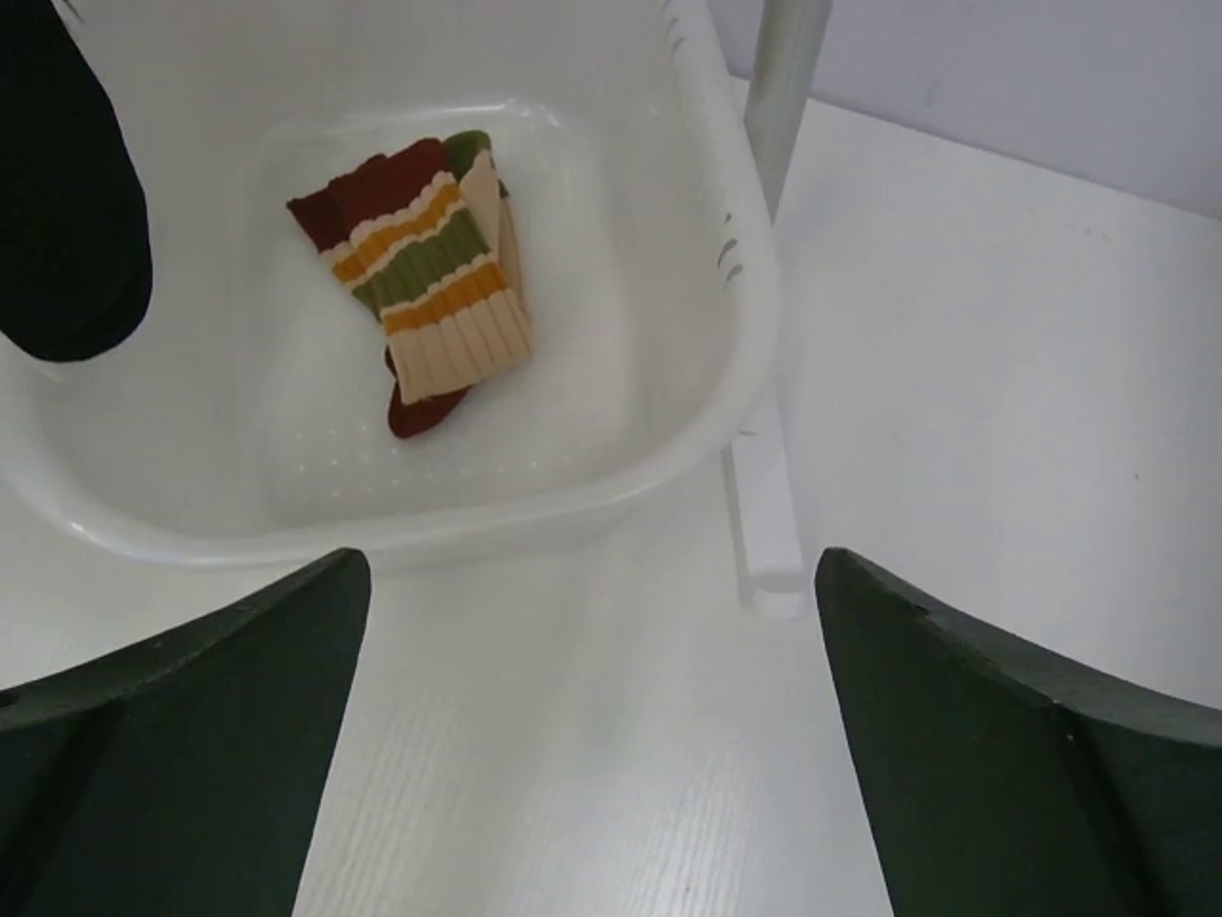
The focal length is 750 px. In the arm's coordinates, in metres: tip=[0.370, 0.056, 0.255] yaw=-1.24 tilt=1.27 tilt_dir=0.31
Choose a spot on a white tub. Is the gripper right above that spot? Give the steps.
White tub: pixel (749, 344)
Going straight down, the gripper lands at: (568, 691)
Error right in the picture ~ 0.061 m
Error up in the picture ~ 0.106 m
Picture right, in the arm's axes = (cos(yaw), sin(yaw)) = (cos(-1.24), sin(-1.24)) = (0.325, -0.946)
Picture up, in the arm's axes = (-sin(yaw), cos(yaw)) = (0.946, 0.325)
Move = error right * picture right + error up * picture up = 0.061 * (0.325, -0.946) + 0.106 * (0.946, 0.325) = (0.120, -0.023) m
Target = tip + move = (0.370, 0.056) + (0.120, -0.023) = (0.490, 0.033) m
Length of the move = sqrt(0.120**2 + (-0.023)**2) = 0.122 m
Lined up (within 0.02 m)? 0.122 >= 0.02, so no
